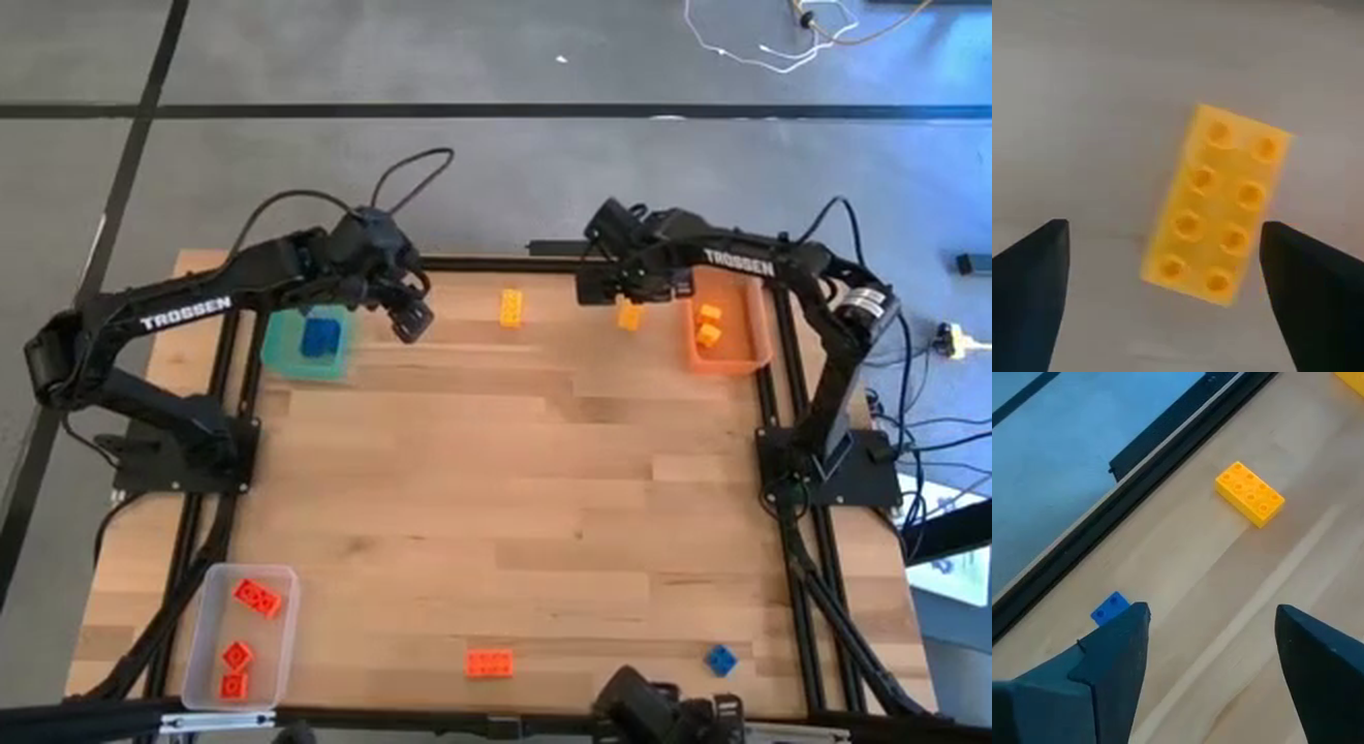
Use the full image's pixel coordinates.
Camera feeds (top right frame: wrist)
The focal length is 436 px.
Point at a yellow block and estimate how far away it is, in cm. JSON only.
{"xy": [1218, 221], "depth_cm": 14.8}
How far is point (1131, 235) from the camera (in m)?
0.171
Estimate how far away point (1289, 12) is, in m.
0.161
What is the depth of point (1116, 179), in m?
0.169
